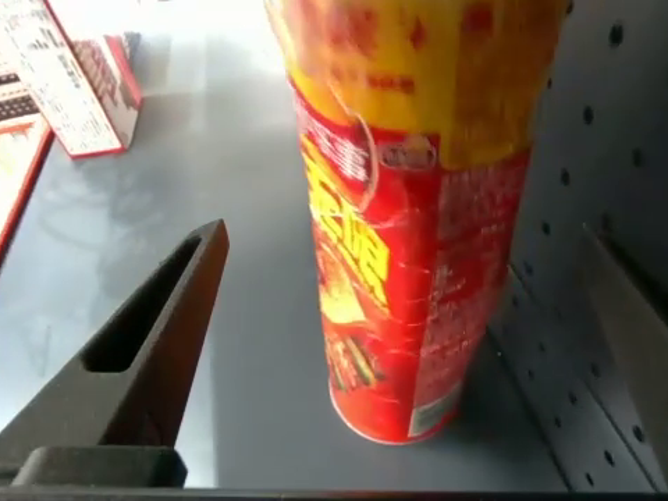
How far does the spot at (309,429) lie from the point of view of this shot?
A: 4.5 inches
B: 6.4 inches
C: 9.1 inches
C
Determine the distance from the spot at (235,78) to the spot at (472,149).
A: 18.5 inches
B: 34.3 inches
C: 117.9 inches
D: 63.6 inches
A
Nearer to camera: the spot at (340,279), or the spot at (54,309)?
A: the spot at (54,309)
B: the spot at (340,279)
B
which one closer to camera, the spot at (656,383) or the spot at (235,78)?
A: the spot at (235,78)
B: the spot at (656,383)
B
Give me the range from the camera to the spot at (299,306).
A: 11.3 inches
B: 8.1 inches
A
